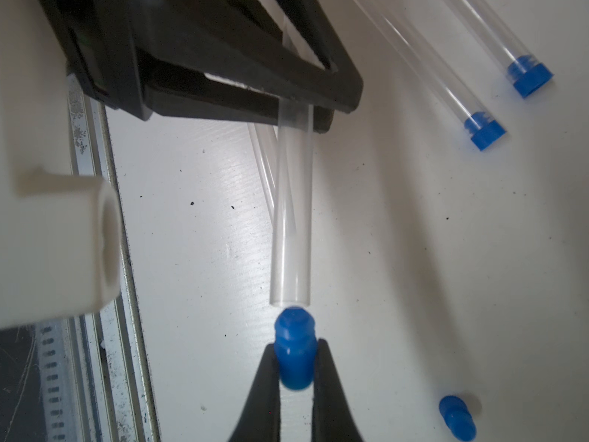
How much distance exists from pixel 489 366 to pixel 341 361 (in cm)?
9.3

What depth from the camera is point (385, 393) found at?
17.8cm

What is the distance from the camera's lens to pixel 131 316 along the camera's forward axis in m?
0.230

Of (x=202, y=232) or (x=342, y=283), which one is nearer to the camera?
(x=342, y=283)

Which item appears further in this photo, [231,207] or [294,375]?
[231,207]

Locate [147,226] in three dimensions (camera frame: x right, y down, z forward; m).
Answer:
(-0.136, 0.005, 0.229)

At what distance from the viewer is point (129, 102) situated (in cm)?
9.8

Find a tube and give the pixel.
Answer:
(291,228)

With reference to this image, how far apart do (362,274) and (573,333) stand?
0.124 metres

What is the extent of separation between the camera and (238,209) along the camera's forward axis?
208mm

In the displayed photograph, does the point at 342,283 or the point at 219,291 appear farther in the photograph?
the point at 219,291

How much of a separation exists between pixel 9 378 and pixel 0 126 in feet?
1.200

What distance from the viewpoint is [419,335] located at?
0.572 feet

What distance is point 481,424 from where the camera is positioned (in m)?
0.165

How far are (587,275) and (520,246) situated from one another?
0.037 meters

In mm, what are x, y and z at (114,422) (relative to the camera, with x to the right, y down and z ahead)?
(-166, 172, 230)

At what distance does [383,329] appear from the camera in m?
0.180

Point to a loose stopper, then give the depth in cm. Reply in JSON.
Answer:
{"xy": [458, 419], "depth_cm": 15.0}

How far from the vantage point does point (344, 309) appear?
0.186 metres
